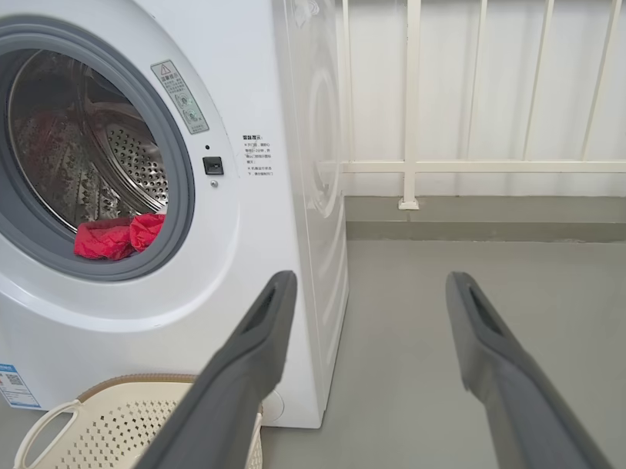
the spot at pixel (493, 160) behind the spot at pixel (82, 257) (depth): 718 millimetres
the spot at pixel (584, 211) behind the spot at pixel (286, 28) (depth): 858 millimetres
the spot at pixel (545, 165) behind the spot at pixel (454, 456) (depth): 704 millimetres
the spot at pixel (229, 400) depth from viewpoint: 71 millimetres
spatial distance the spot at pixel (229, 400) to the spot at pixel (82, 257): 655 millimetres
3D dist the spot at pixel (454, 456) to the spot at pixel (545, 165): 1119 millimetres
